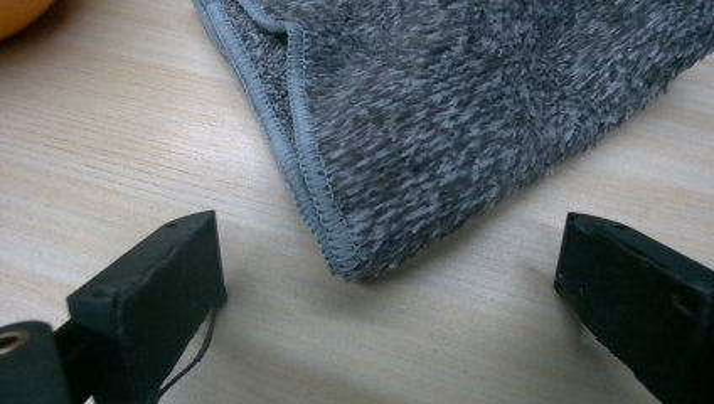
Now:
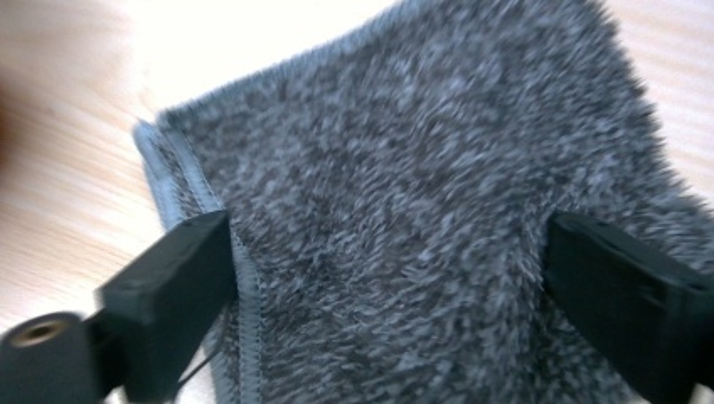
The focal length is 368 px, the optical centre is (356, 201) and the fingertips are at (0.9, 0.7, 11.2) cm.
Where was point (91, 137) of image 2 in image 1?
[143, 0]
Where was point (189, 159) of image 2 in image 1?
out of view
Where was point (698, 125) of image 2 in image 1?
out of view
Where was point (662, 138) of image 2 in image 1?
out of view
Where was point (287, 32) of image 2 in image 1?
out of view
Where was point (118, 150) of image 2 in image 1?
[167, 8]
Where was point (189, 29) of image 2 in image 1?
out of view
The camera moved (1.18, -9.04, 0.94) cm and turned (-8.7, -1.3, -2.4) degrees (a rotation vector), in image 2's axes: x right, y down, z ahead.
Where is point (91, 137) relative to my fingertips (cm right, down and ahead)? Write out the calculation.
Match in image 1: (143, 0)
Lens distortion: small
With the camera's turn undone = (143, 0) rotated by (8.7, 1.3, 2.4) degrees = (143, -86)
Disparity in y = -86 - 137 = -223 px
Pixels from centre = -86 - 201 = -287 px
Depth = (focal length · move down - pixels from centre · move ahead) / disparity = (368 · (-9.04) - (-287) · 0.94) / (-223) = (-3326.72 - (-269.78)) / (-223) = -3056.94 / (-223) = 13.7 cm
Right of the camera = (x - centre x) · depth / focal length = (91 - 356) · 13.7 / 368 = -9.9 cm
Down from the camera = (y - centre y) · depth / focal length = (137 - 201) · 13.7 / 368 = -2.4 cm
From the fingertips = (right, down, depth) - fingertips = (-9.9, -2.4, 13.7) - (0.9, 0.7, 11.2) = (-10.8, -3.1, 2.5) cm
If I closed now, would that point be between the fingertips? no
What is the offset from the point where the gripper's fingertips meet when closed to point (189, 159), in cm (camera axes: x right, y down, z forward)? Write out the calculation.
Match in image 1: out of view, so can't triangulate
Depth ≈ 10.6 cm
Right of the camera = (x - centre x) · depth / focal length = (189 - 356) · 10.6 / 368 = -4.8 cm
Down from the camera = (y - centre y) · depth / focal length = (159 - 201) · 10.6 / 368 = -1.2 cm
From the fingertips = (right, down, depth) - fingertips = (-4.8, -1.2, 10.6) - (0.9, 0.7, 11.2) = (-5.7, -1.9, -0.6) cm
If I closed now, would that point be between the fingertips? no
